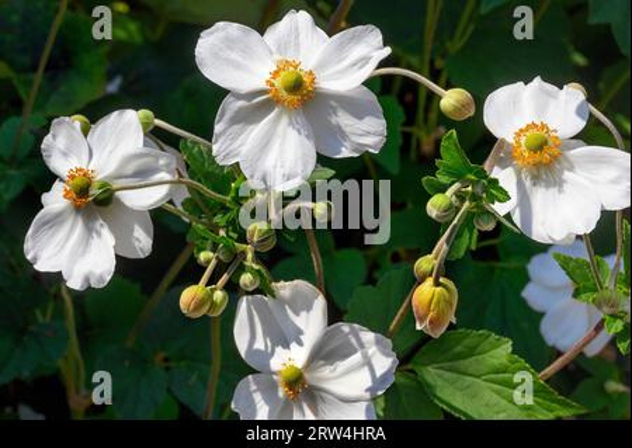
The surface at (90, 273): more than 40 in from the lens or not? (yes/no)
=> no
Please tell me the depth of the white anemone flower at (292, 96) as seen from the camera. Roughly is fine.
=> Roughly 58 cm.
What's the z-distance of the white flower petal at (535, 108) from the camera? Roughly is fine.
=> Looks like 58 cm.
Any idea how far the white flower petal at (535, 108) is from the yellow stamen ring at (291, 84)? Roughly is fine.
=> Just about 10 cm.
